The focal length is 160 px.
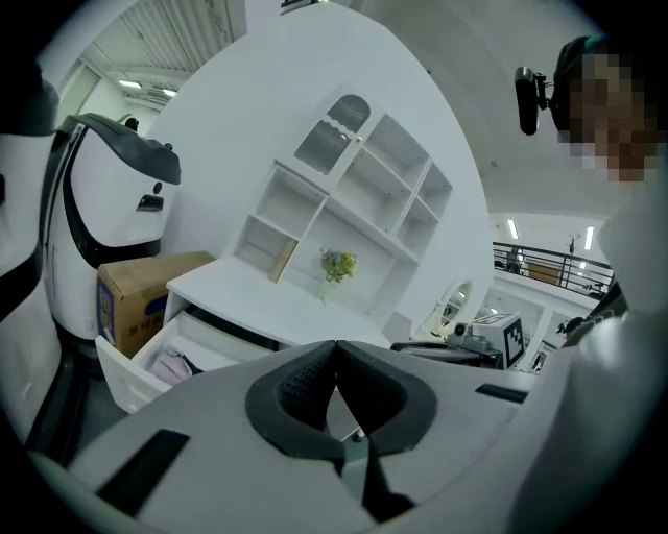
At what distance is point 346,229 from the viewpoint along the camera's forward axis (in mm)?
1045

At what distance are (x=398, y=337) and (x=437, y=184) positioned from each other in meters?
1.27

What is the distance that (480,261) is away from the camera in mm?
1611

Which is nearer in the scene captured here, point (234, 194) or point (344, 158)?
point (344, 158)

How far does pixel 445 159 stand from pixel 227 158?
1.79m

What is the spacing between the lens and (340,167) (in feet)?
2.30

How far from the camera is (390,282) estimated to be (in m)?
1.13

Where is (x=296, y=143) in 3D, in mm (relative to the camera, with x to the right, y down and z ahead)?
(-175, -576, 618)

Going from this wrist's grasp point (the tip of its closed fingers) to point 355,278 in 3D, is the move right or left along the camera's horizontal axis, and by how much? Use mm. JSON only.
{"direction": "right", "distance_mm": 145}

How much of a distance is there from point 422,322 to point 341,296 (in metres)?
1.01

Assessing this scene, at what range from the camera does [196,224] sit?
2.585 ft

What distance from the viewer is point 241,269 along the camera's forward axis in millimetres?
688

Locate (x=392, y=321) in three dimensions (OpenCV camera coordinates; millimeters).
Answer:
(494, 471, 1242)

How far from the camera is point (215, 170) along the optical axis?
755 millimetres

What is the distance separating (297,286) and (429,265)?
3.867ft

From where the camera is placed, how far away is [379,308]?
1.11 metres

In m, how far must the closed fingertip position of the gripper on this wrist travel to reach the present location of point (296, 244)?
0.67

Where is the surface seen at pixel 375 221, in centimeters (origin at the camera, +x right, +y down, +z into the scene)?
(29.0, -31.7, 107.5)

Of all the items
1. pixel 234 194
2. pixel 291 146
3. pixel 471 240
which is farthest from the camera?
pixel 471 240

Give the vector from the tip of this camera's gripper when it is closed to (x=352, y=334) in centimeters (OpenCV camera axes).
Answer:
(7.9, 27.8, 61.4)

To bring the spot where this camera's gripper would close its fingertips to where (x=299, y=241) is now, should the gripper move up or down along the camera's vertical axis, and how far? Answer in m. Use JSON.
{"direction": "up", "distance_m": 0.172}

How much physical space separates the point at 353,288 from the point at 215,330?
89.1 cm

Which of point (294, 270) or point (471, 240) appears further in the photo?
point (471, 240)

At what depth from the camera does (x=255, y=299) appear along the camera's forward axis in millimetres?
522

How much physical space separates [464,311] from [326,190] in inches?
88.63

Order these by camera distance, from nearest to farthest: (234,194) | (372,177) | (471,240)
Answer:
(234,194), (372,177), (471,240)

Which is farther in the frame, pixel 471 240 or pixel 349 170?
pixel 471 240
